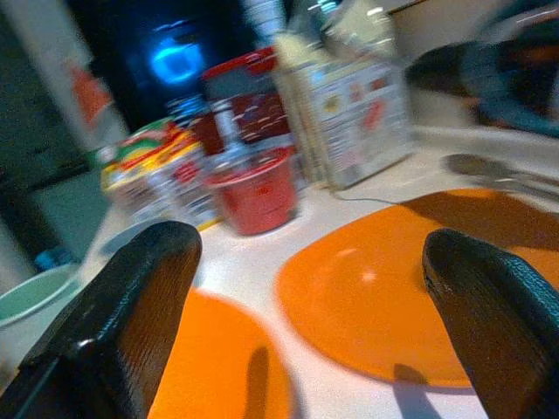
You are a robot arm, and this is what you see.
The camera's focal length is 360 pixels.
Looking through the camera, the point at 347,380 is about 9 in away.
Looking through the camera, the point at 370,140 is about 19 in away.
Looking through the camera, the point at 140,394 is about 3 in away.
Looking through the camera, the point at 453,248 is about 3 in away.
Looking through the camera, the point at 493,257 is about 3 in away.
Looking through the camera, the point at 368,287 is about 11 in away.
